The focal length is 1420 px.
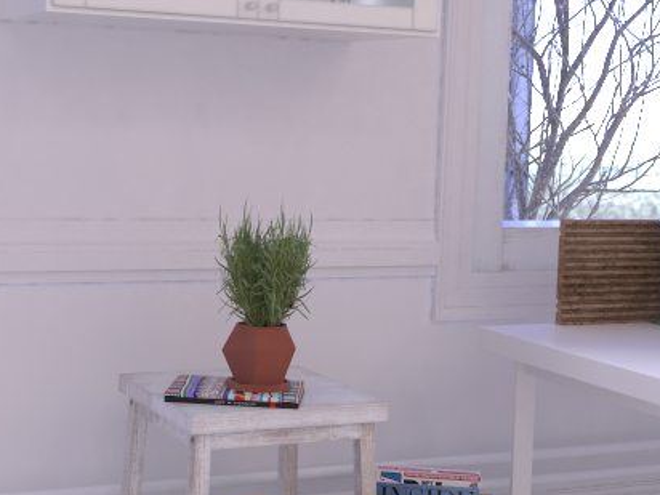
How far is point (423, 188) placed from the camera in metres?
3.35

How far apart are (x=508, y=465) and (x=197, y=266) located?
3.24 feet

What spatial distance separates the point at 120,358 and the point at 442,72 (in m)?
1.01

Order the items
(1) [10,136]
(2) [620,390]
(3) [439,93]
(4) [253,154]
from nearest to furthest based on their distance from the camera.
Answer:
1. (2) [620,390]
2. (1) [10,136]
3. (4) [253,154]
4. (3) [439,93]

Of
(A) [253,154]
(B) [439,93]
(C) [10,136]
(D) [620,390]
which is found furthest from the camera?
(B) [439,93]

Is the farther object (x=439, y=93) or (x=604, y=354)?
(x=439, y=93)

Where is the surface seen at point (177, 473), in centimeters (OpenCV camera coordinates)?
(-34, 49, 314)

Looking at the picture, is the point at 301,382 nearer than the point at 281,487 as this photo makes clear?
Yes

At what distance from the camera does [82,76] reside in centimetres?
295

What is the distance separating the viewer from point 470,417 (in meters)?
3.48

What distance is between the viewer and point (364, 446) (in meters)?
2.69

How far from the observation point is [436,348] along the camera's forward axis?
342 cm

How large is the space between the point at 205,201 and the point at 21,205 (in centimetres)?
41

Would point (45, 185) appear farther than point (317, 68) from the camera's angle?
No

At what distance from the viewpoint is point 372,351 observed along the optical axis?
11.0 feet

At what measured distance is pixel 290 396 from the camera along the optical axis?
2620mm

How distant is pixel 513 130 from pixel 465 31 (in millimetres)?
2717

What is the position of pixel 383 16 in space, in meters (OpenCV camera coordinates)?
(0.11, -0.46, 2.81)

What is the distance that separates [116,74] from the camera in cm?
298

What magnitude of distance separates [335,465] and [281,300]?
799 millimetres

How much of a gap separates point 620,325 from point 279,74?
95cm

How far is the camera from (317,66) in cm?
319

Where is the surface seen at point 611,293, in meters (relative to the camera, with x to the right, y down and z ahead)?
(0.64, 0.10, 3.25)
